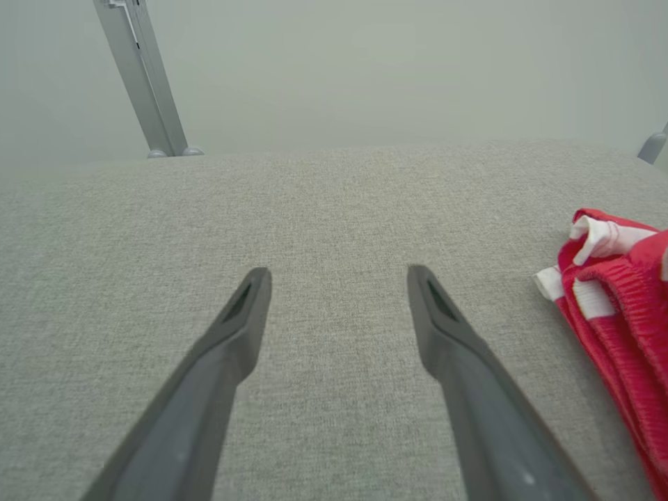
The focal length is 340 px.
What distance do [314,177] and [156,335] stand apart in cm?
17.8

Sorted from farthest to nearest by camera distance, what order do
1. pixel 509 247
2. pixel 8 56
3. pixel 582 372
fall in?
pixel 8 56
pixel 509 247
pixel 582 372

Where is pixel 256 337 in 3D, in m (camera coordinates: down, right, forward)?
(0.023, -0.020, 0.089)

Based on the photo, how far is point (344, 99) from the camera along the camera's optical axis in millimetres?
582

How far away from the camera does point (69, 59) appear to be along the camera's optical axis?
527 mm

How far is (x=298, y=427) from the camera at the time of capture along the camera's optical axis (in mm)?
144

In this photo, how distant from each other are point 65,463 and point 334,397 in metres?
0.113

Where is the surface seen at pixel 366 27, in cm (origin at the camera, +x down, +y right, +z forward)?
(-33.6, 5.0, 51.5)

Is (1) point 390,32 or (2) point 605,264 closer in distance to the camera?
(2) point 605,264

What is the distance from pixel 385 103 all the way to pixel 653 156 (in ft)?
1.797

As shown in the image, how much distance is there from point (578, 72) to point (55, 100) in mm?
887

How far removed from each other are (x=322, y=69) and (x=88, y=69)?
0.382 meters

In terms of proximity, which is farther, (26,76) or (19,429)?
(26,76)

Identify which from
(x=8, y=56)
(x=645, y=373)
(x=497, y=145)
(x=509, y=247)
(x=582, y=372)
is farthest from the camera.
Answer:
(x=8, y=56)

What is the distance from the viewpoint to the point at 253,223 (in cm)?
24.5

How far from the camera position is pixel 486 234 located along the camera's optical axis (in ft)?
0.770

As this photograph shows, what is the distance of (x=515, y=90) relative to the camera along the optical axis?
1.915 ft

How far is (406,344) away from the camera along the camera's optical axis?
17.2 centimetres

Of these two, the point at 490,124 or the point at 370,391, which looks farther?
the point at 490,124

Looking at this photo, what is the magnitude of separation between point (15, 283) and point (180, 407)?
0.217 metres

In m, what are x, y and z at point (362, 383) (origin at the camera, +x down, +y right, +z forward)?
(0.061, 0.014, 0.158)

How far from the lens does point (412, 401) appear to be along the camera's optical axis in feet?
0.500

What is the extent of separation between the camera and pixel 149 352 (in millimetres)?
168
